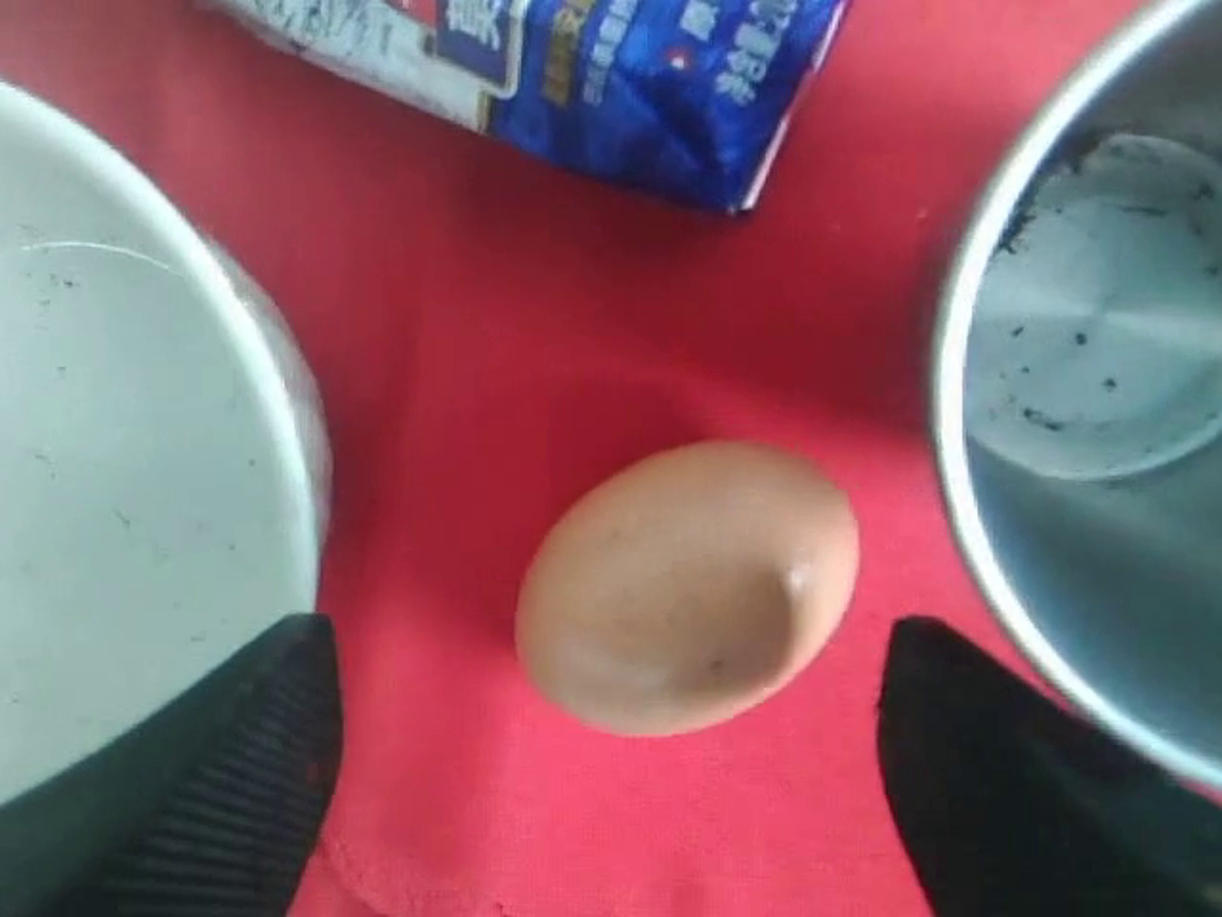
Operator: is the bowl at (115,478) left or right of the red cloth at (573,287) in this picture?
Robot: Left
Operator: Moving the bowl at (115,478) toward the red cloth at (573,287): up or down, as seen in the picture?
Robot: Up
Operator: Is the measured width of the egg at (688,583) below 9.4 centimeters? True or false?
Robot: True
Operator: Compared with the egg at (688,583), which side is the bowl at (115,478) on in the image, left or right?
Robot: Left
